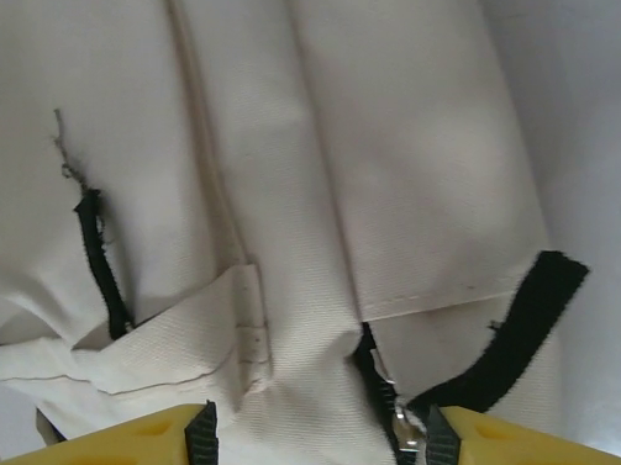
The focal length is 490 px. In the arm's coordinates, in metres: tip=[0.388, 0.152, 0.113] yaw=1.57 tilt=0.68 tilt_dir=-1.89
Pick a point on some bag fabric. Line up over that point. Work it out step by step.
Bag fabric: at (294, 144)
Going straight down, the gripper lands at: (416, 354)
Offset right in the picture ~ -0.039 m
Offset up in the picture ~ 0.052 m
Picture right, in the arm's axes = (cos(yaw), sin(yaw)) = (cos(1.57), sin(1.57)) = (0.001, 1.000)
Picture up, in the arm's axes = (-sin(yaw), cos(yaw)) = (-1.000, 0.001)
Move = offset right * picture right + offset up * picture up = -0.039 * (0.001, 1.000) + 0.052 * (-1.000, 0.001) = (-0.052, -0.039) m
Target = tip + move = (0.388, 0.152) + (-0.052, -0.039) = (0.336, 0.113) m
Distance to move = sqrt((-0.052)**2 + (-0.039)**2) = 0.065 m
Lined up to begin with (within 0.02 m)? 0.065 >= 0.02, so no
